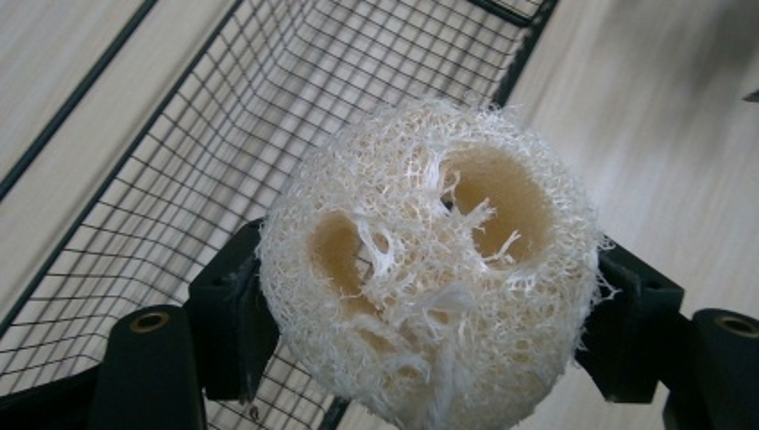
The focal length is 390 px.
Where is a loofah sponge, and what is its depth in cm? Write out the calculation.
Location: (428, 248)
Endpoints: (298, 172), (572, 355)
Size in the image = sqrt((572 - 298)^2 + (355 - 172)^2) = 329 px
Physical size ≈ 5.9 cm
Distance = focal length * physical size / size in the image = 390 * 5.9 / 329 = 7.0 cm
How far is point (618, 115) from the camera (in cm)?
28.4
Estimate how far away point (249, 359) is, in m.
0.073
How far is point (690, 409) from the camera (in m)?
0.061
